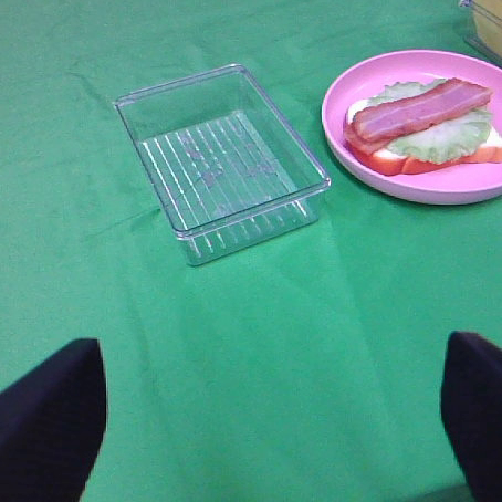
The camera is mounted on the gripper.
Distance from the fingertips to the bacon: 16.2 inches.
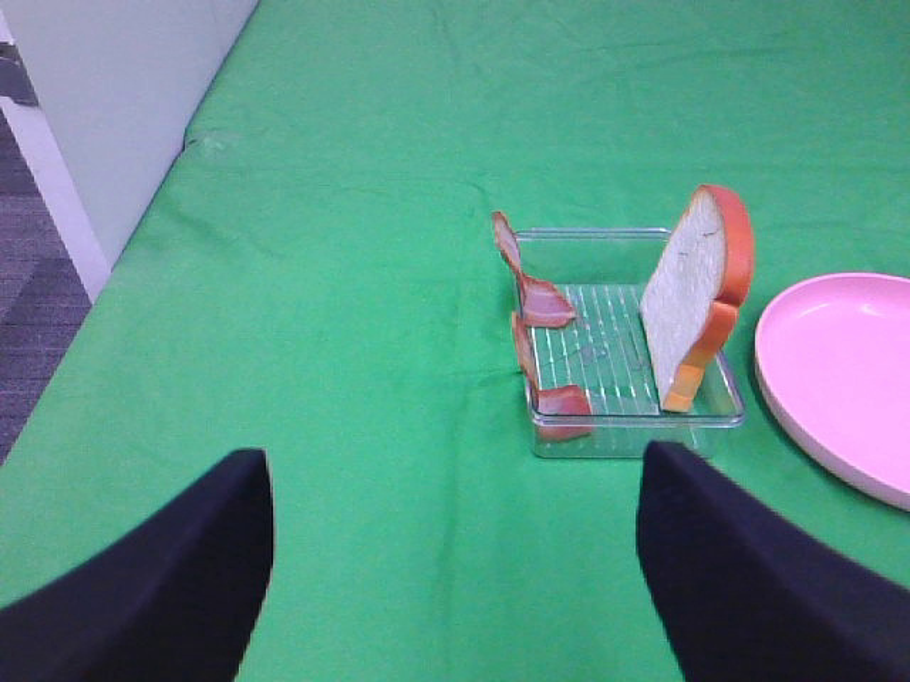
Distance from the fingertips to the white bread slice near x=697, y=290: 14.7 inches.
